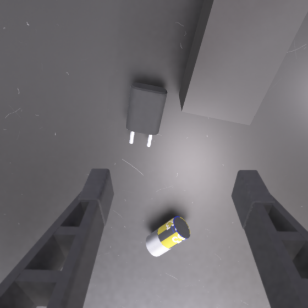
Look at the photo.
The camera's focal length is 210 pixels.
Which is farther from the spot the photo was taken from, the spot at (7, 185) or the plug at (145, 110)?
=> The spot at (7, 185)
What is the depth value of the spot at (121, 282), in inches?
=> 16.7in
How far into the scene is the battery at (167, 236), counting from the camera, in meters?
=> 0.284m
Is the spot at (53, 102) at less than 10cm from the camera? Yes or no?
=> No
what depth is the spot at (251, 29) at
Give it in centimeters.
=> 13.4cm
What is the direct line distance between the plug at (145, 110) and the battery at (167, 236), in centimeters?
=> 18.0cm
